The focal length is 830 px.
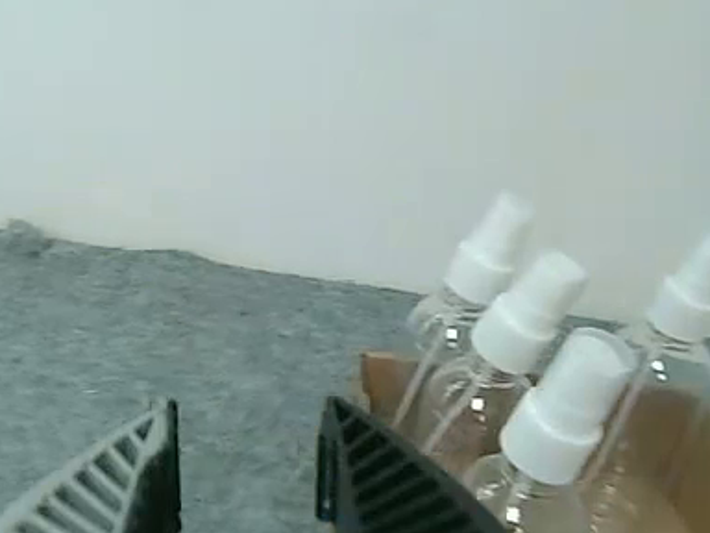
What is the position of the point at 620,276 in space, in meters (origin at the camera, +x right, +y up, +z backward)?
(0.173, -0.007, -0.569)

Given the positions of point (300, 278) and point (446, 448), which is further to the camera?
point (300, 278)

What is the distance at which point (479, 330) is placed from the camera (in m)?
0.291

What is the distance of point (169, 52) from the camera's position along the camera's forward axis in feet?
1.669

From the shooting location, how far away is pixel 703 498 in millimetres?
402

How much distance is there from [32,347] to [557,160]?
1.098 ft

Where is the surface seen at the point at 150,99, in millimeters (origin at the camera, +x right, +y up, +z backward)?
(-130, 107, -523)

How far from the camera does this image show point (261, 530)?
361mm

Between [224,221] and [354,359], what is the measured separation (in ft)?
0.470

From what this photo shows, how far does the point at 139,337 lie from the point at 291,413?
0.105 m

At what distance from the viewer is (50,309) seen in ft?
1.598

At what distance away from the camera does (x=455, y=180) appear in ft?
1.777

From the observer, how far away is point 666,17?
49.3 cm

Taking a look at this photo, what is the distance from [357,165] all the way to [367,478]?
0.436 metres

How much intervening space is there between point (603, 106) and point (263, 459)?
0.293 metres

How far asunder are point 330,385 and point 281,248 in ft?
0.450

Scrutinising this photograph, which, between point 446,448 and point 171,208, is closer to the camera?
point 446,448

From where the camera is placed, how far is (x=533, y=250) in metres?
0.563

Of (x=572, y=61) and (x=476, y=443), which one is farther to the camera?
(x=572, y=61)

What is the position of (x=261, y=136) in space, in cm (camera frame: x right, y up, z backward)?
(-6.0, 8.4, -53.2)

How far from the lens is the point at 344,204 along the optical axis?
21.74 inches
